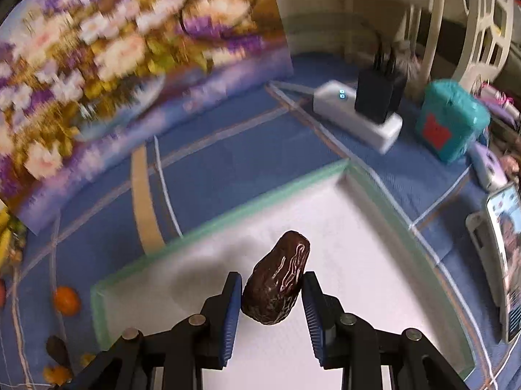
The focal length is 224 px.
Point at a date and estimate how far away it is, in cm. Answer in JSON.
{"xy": [276, 283], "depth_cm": 11.5}
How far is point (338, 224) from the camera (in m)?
0.20
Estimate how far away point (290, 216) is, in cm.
20.5
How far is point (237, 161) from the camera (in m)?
0.24
